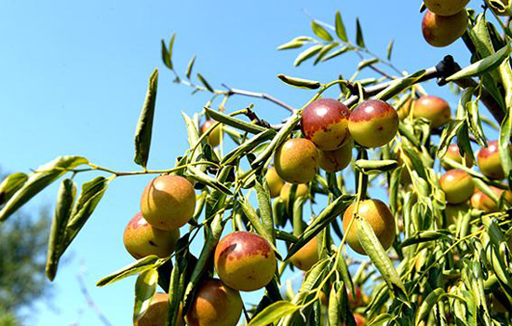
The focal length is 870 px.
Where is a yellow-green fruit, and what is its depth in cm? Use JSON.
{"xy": [245, 261], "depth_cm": 43.4}
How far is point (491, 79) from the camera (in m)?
0.521
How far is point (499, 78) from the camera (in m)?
0.531
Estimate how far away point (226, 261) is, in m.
0.440
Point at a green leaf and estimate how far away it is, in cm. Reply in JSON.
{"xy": [60, 225], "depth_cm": 40.0}
